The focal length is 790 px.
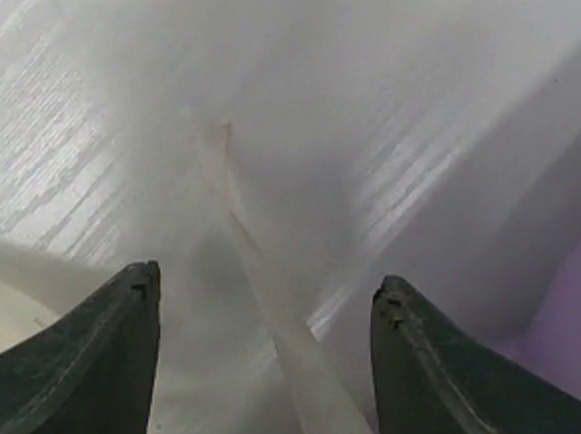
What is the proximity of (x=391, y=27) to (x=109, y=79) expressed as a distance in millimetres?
58

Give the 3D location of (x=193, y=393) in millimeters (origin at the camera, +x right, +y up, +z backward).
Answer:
(-22, -40, -181)

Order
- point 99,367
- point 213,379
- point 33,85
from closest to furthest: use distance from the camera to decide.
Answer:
point 99,367 < point 33,85 < point 213,379

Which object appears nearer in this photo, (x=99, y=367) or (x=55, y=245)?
(x=99, y=367)

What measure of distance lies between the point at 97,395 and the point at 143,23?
0.084 m

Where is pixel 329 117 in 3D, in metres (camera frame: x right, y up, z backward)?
(0.008, 0.021, -0.161)

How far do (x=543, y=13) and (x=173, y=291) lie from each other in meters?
0.097

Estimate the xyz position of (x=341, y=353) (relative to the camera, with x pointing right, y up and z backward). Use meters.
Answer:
(0.011, -0.031, -0.179)

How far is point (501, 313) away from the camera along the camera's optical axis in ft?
0.584

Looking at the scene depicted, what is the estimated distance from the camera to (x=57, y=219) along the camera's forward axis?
0.166 metres

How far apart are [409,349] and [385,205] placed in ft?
0.222

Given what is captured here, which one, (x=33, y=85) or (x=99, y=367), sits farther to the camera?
(x=33, y=85)

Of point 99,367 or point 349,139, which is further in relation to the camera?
point 349,139

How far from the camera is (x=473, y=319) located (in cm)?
17.8

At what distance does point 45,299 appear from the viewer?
6.75 inches

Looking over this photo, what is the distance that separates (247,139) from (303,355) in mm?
51

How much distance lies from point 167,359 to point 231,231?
0.034 metres

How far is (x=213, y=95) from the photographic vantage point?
0.520 ft

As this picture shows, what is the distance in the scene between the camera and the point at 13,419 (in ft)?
0.250

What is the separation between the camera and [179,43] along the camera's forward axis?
15.5 cm

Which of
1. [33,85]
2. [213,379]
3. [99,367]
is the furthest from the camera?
[213,379]

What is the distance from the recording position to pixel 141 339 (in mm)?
125

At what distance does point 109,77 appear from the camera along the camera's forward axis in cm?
15.6
